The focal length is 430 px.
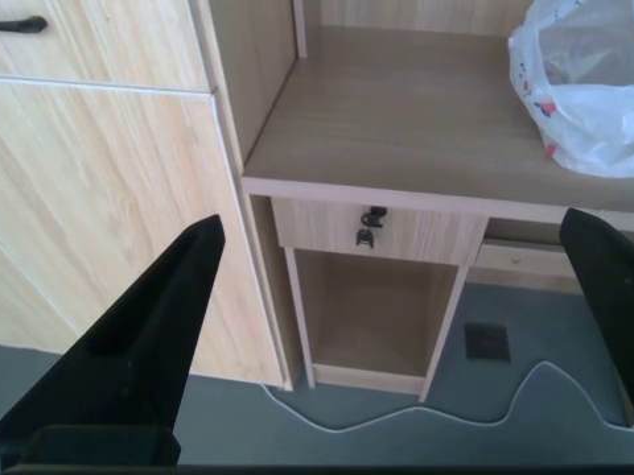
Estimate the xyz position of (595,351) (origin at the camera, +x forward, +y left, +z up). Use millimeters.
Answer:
(1041, -700, -287)

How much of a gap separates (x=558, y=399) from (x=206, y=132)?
0.97 m

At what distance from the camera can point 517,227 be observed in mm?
571

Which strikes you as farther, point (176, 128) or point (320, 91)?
point (320, 91)

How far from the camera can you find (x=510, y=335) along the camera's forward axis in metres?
1.07

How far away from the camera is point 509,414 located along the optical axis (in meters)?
0.96

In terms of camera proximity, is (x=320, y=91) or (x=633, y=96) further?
(x=320, y=91)

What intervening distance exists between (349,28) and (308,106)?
258 mm

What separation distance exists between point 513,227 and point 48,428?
589 millimetres

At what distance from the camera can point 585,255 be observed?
0.11 m

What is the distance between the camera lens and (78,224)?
660mm

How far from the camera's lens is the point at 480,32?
2.499 feet

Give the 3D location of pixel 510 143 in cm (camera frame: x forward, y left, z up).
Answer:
(56.8, -26.0, 12.6)

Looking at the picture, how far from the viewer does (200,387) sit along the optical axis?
103.0cm

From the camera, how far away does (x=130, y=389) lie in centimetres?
8.1

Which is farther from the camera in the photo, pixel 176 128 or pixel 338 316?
pixel 338 316

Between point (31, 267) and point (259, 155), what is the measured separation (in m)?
0.48

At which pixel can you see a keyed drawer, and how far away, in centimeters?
[377, 231], 58.1 centimeters
